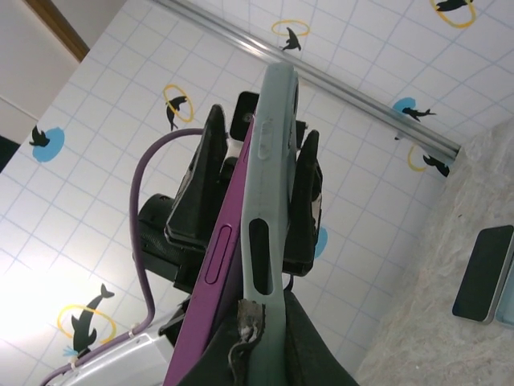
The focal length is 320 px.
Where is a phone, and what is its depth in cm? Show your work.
Pixel: (483, 283)
Opposite edges: (470, 319), (501, 226)
Size in the image = sqrt((501 - 470)^2 + (319 - 226)^2) = 98 px
Actual size ≈ 14.4 cm
Distance from the camera = focal length * actual size / size in the image = 320 * 14.4 / 98 = 47.0 cm
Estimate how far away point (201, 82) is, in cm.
81.4
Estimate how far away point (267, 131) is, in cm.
10.2
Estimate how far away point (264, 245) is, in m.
0.09
